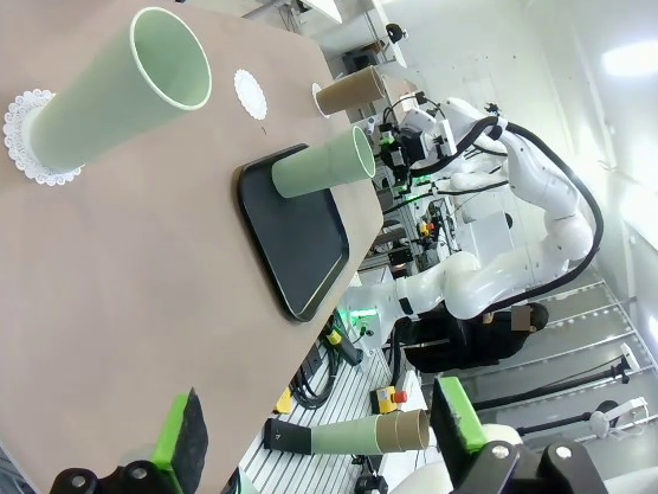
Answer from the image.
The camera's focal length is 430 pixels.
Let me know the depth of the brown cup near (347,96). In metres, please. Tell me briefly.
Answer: The depth is 1.01 metres.
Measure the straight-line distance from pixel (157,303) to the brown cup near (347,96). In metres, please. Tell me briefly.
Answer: Estimated: 0.77 metres.
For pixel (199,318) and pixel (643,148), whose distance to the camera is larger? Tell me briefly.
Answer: pixel (643,148)
